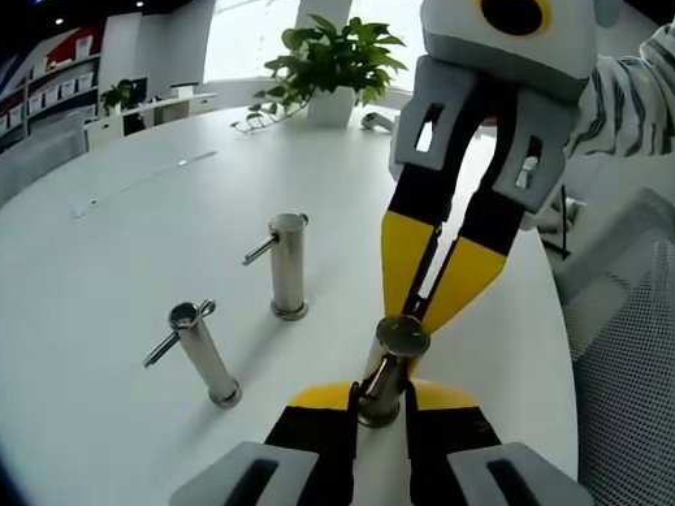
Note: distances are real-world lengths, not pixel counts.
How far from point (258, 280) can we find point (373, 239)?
0.381 feet

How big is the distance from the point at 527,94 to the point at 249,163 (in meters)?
0.408

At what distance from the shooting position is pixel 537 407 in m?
0.117

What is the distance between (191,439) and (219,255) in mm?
149

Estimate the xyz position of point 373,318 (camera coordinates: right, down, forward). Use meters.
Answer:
(0.024, 0.043, 0.179)

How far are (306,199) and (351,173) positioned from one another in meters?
0.122

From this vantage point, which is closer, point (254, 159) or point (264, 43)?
point (254, 159)

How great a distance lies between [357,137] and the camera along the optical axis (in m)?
0.663

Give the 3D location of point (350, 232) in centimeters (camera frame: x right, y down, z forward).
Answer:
(1.3, -2.0, 26.6)

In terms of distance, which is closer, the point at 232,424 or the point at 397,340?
the point at 397,340

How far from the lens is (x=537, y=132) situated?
0.282 ft

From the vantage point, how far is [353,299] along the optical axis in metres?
0.192

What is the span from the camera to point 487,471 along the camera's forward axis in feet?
0.133

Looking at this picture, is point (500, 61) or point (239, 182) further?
point (239, 182)

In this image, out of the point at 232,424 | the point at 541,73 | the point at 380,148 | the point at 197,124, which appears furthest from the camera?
the point at 197,124

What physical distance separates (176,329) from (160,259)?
0.158m

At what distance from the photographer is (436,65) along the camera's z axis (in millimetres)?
101

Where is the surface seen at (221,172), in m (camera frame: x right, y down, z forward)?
(-0.177, -0.120, 0.377)

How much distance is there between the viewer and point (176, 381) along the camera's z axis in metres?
0.123

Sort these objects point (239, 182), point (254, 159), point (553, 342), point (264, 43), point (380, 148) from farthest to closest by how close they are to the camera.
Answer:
point (264, 43) → point (380, 148) → point (254, 159) → point (239, 182) → point (553, 342)

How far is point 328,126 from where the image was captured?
0.756m

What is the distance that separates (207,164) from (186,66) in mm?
4573

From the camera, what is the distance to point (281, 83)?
0.642 m
